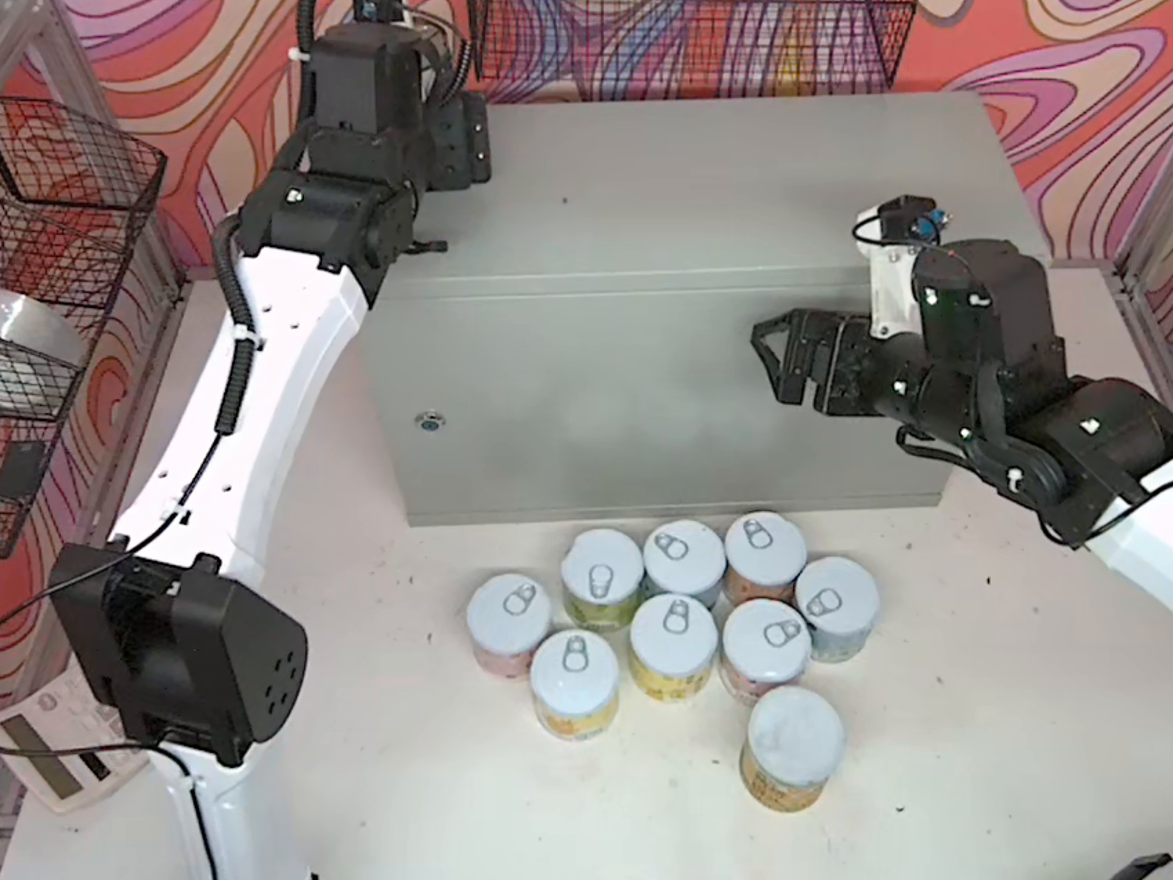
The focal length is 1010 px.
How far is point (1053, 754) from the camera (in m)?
0.885
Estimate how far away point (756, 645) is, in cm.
87.1
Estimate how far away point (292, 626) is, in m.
0.536
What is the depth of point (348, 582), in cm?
96.7
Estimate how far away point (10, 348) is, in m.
0.714
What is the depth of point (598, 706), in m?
0.843
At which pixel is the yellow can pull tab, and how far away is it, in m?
(574, 678), 0.854 m
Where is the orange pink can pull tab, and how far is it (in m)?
(759, 547), 0.930 m
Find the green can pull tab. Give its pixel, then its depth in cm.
(601, 571), 91.2 cm
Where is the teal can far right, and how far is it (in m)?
(840, 598), 0.900 m
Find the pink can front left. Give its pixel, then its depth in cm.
(504, 614), 89.1 cm
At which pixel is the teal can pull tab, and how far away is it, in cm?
(683, 554), 92.5 cm
